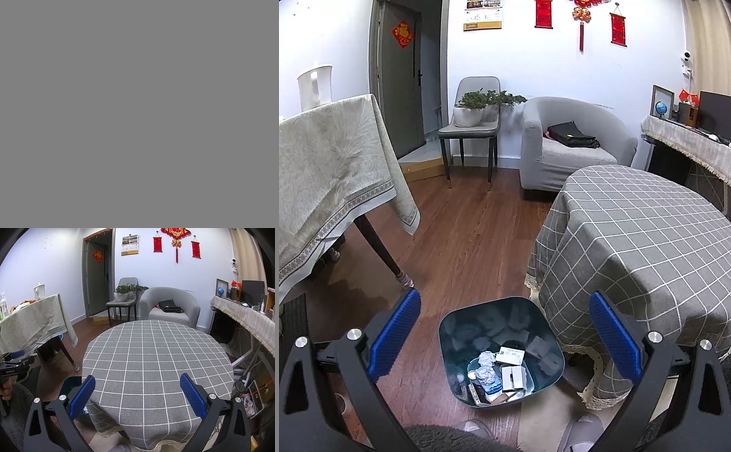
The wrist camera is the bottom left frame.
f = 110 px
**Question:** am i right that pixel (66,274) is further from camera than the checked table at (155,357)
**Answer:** yes

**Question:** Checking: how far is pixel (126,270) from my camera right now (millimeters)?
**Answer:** ~1531 millimeters

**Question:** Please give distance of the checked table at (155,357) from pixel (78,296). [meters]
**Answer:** ~2.410 meters

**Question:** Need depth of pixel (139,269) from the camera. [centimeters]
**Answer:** ~145.3 centimeters

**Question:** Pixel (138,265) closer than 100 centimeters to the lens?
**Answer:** no

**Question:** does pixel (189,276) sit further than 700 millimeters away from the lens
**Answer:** yes

